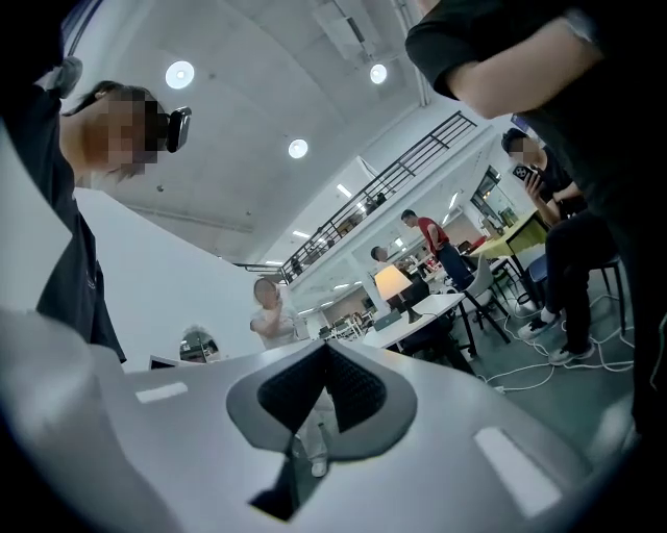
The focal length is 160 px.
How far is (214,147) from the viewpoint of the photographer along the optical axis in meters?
2.751

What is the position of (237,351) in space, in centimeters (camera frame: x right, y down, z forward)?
(-112.3, 105.8, 160.5)

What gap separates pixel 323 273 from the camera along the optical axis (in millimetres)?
4630

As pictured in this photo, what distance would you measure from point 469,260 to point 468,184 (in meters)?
4.374

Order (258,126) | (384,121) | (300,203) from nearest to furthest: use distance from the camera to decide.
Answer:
(258,126) < (384,121) < (300,203)

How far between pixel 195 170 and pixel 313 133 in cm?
319.9

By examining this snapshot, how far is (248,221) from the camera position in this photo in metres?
5.080

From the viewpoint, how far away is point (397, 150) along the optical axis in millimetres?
3651

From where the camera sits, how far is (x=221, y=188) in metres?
3.703

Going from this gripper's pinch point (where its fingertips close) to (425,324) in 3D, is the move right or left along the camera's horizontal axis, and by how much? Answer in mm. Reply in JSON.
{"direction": "right", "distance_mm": 484}

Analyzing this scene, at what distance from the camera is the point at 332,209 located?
5.374 m

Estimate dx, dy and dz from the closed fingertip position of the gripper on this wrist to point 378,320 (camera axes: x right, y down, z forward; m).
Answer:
(0.406, 0.411, 1.123)

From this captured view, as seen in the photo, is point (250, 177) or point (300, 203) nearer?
point (250, 177)

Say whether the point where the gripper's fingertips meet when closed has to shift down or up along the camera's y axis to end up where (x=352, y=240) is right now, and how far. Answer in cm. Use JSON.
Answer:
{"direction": "up", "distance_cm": 65.8}

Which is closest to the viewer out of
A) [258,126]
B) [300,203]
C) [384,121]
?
[258,126]

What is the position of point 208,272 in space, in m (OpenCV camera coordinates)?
(-1.716, 0.119, 1.919)

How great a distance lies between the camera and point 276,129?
307.5 cm

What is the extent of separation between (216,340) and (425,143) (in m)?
5.808

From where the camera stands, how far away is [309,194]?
5.095 metres

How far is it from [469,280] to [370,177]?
4.313 m

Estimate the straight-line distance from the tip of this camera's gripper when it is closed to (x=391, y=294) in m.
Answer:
0.839

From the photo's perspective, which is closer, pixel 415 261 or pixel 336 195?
pixel 415 261

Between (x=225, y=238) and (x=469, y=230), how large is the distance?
8.870m

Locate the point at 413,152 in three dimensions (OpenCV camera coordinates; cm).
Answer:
(220.8, -297.1, 341.6)

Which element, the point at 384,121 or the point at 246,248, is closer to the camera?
the point at 384,121

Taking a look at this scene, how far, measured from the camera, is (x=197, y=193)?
340.7 centimetres

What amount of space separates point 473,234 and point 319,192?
577.1cm
